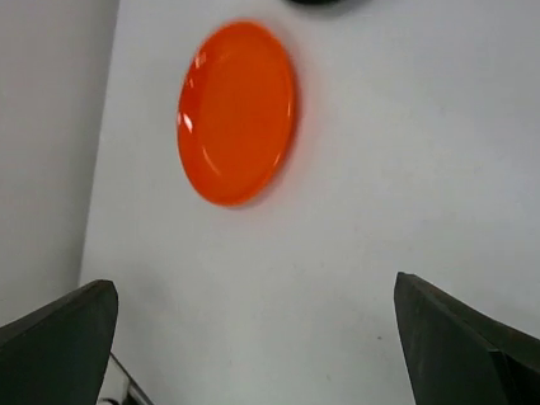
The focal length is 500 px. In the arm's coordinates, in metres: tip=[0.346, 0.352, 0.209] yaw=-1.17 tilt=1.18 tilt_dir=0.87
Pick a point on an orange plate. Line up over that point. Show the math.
Orange plate: pixel (238, 95)
Going straight down, the gripper lands at: (507, 279)
Gap right in the picture: about -0.208 m
Gap up in the picture: about 0.154 m
Picture right, in the arm's axes = (cos(yaw), sin(yaw)) = (cos(-1.17), sin(-1.17)) = (0.390, -0.921)
Picture up, in the arm's axes = (-sin(yaw), cos(yaw)) = (0.921, 0.390)
Move = gap right * picture right + gap up * picture up = -0.208 * (0.390, -0.921) + 0.154 * (0.921, 0.390) = (0.061, 0.252) m
New position = tip + move = (0.346, 0.352) + (0.061, 0.252) = (0.407, 0.604) m
Length of the move = sqrt(0.061^2 + 0.252^2) = 0.259 m
Lined up already (within 0.02 m)? 0.259 >= 0.02, so no
